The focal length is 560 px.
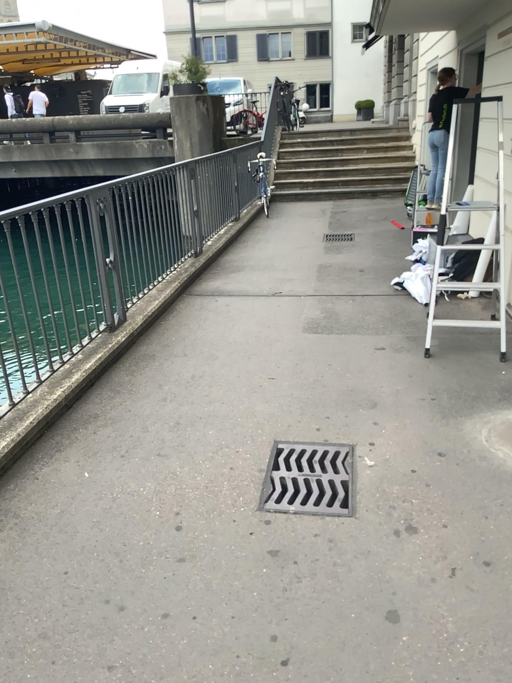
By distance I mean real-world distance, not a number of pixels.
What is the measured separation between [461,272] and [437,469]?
1650mm

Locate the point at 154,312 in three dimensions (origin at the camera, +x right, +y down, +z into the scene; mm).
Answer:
(-854, -186, 4816)

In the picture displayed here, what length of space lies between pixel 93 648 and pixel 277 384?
6.34 ft

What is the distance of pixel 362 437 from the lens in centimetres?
285

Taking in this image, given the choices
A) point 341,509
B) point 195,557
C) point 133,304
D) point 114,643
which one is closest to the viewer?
point 114,643

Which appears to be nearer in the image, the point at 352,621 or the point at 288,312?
the point at 352,621

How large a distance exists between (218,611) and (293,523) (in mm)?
517

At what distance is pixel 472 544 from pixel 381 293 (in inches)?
123

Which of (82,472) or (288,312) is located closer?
(82,472)

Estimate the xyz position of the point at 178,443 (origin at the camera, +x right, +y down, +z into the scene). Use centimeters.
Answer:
(-39, 55, 287)

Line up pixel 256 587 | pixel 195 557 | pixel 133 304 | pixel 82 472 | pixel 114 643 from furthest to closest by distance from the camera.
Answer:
pixel 133 304 > pixel 82 472 > pixel 195 557 > pixel 256 587 > pixel 114 643

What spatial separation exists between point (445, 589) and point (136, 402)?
1.98 meters

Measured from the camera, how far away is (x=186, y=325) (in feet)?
14.7

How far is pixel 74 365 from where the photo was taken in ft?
11.3

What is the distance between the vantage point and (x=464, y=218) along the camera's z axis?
12.1 feet

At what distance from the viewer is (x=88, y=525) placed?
2.30m

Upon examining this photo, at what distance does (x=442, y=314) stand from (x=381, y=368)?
842mm

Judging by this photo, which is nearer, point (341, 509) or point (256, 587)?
point (256, 587)

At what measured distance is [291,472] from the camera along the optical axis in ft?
8.57

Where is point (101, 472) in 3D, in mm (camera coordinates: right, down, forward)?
(-719, 647, 2643)

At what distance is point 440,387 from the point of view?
10.8 ft

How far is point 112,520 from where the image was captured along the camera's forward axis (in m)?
2.33

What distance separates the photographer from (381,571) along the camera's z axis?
2.00 m
